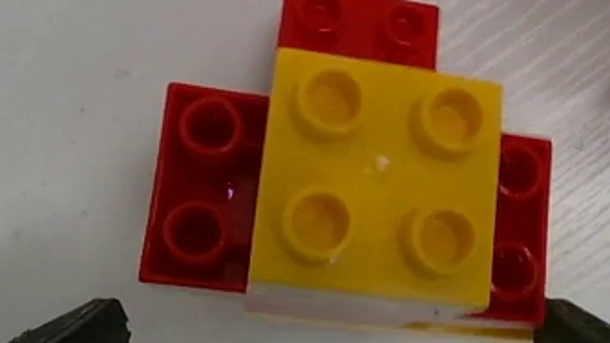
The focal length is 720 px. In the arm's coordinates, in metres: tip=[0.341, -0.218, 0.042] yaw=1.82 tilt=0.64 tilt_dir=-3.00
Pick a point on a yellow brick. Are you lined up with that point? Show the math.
Yellow brick: at (377, 190)
Where the gripper would land if lowered vertically: (320, 274)
Offset right in the picture: about 0.006 m
Offset up in the picture: about 0.036 m
Picture right, in the arm's axes = (cos(yaw), sin(yaw)) = (cos(1.82), sin(1.82)) = (-0.247, 0.969)
Picture up, in the arm's axes = (-sin(yaw), cos(yaw)) = (-0.969, -0.247)
Move = offset right * picture right + offset up * picture up = 0.006 * (-0.247, 0.969) + 0.036 * (-0.969, -0.247) = (-0.036, -0.003) m
Goal = tip + move = (0.341, -0.218) + (-0.036, -0.003) = (0.305, -0.221) m
Distance to move = sqrt((-0.036)^2 + (-0.003)^2) = 0.036 m
Lined up (within 0.02 m)? 0.036 >= 0.02, so no
